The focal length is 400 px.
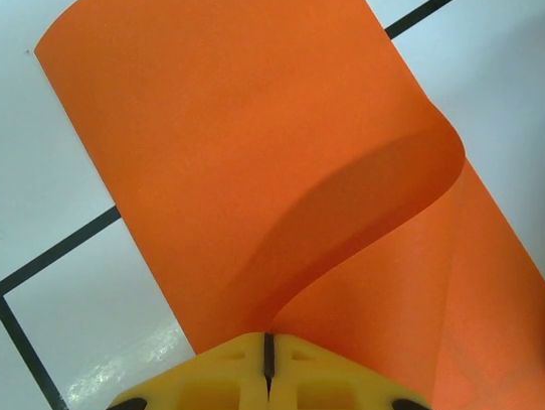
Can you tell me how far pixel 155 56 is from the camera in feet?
0.395

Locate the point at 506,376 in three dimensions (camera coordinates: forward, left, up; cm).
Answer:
(11.0, -6.5, -4.7)

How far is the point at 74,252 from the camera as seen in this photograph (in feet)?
0.371

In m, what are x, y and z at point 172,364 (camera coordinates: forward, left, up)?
(0.110, 0.028, -0.044)

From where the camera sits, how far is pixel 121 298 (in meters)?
0.112

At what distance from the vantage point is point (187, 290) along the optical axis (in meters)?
0.112

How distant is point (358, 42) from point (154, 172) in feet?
0.239

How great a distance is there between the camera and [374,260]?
106mm

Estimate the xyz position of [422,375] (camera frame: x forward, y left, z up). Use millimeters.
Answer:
(106, -40, -45)

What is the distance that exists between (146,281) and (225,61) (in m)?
0.069

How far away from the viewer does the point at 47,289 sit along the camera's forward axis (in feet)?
0.366

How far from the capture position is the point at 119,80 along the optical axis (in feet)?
0.392

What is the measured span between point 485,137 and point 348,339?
7.2 centimetres

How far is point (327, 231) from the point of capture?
0.115 m

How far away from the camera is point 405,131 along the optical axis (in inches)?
4.67

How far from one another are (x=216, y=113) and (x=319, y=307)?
0.207ft

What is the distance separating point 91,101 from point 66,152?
0.017 meters

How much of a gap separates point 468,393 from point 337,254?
2.05 inches
